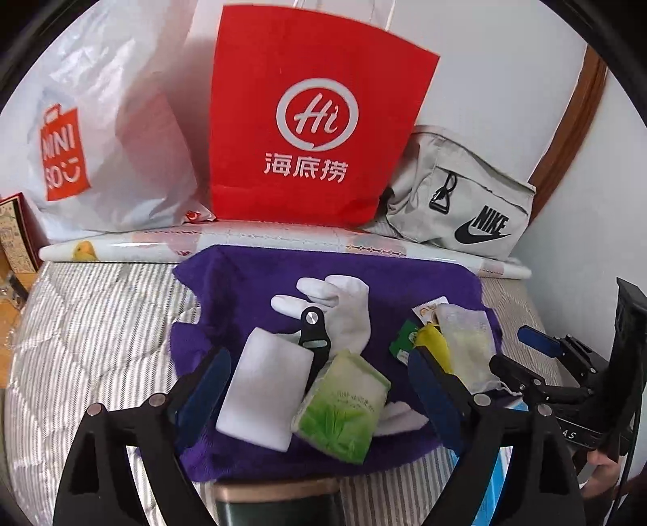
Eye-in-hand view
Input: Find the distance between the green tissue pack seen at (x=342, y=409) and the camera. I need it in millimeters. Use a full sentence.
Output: From the viewpoint of this photo, the green tissue pack seen at (x=342, y=409) is 151 mm away.
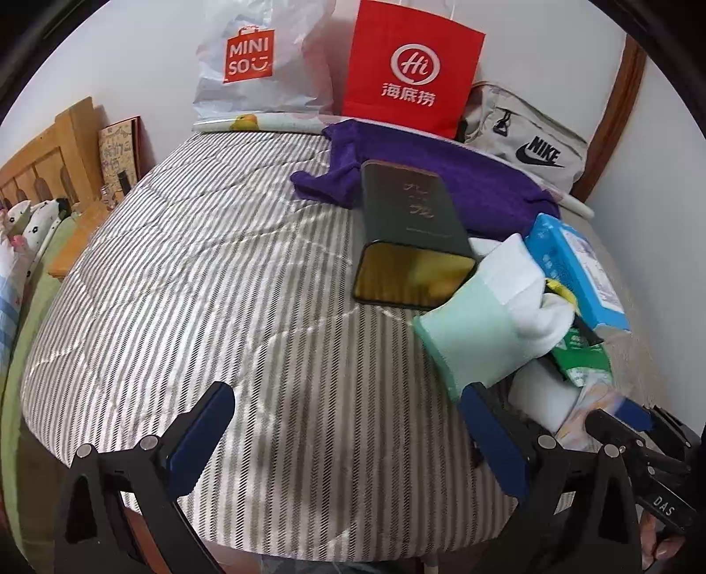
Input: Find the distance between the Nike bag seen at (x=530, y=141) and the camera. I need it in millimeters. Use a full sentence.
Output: From the viewpoint of this photo, the Nike bag seen at (x=530, y=141) is 384 mm away.
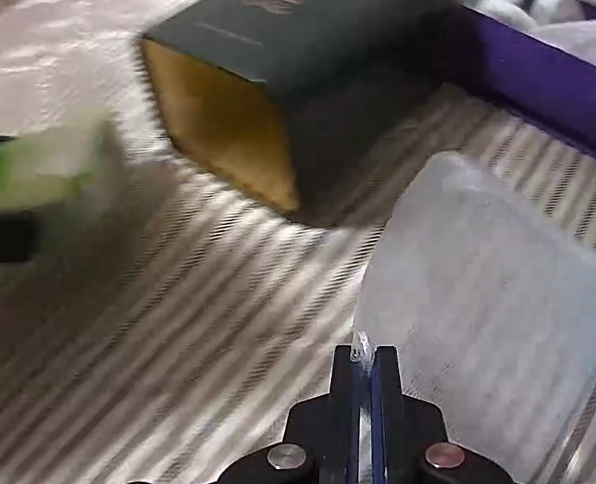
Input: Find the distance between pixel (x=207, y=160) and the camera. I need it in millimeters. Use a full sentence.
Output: From the viewpoint of this photo, pixel (x=207, y=160) is 191 mm away.
